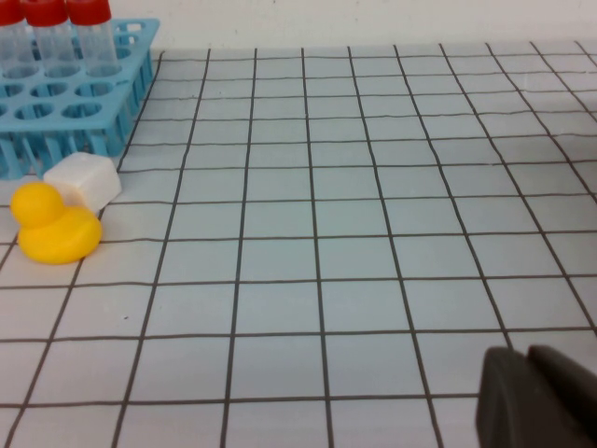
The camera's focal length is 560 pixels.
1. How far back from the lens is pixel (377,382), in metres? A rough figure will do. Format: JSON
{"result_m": 0.27}
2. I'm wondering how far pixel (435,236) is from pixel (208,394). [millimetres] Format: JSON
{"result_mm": 173}
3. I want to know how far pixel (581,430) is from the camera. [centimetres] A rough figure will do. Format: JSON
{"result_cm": 8}
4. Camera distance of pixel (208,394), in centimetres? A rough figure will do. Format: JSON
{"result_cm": 27}
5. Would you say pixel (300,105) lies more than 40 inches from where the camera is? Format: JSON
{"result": false}
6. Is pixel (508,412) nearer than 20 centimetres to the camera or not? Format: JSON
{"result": true}
